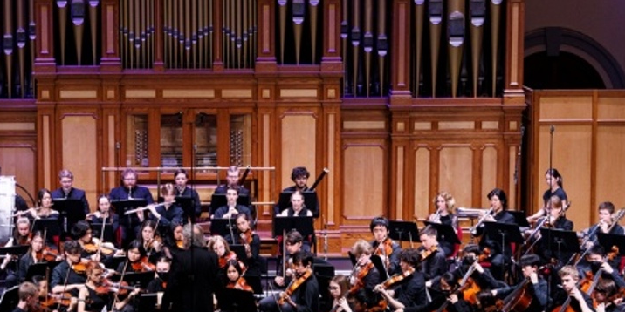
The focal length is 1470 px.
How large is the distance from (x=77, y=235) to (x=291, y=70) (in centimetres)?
453

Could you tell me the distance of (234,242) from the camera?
41.4ft

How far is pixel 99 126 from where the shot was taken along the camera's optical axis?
53.9 feet

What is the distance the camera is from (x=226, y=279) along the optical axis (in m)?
10.9

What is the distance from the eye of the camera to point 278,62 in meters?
16.5

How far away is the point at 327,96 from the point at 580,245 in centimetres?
495

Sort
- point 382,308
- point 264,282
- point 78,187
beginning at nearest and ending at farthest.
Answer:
point 382,308 → point 264,282 → point 78,187

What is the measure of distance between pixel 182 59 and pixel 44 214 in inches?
142

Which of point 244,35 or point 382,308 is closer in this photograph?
point 382,308

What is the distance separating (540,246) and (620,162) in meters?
4.10

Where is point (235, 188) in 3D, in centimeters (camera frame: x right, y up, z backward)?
(-74, -31, -1398)

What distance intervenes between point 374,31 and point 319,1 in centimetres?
83

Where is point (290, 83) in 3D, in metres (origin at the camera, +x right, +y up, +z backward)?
(-0.25, 0.81, -16.44)

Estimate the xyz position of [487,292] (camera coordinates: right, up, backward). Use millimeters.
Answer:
(1287, -1006, -10852)

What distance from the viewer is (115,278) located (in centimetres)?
1153

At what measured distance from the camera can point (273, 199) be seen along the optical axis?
16445 mm

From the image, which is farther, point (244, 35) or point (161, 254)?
point (244, 35)

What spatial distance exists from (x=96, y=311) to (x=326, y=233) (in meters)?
5.55

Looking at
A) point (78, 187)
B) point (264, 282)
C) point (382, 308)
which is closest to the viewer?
point (382, 308)

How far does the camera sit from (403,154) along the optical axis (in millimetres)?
16784

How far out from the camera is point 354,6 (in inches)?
652

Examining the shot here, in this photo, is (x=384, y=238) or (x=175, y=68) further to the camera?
(x=175, y=68)

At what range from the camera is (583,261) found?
40.5ft
